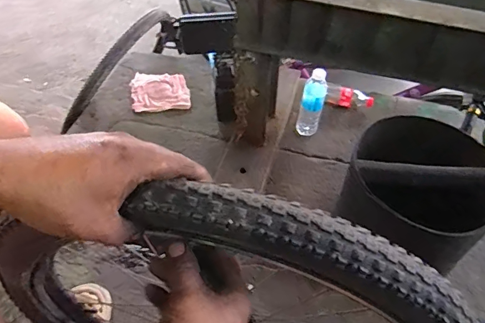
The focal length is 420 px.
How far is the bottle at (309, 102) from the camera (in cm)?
118.5
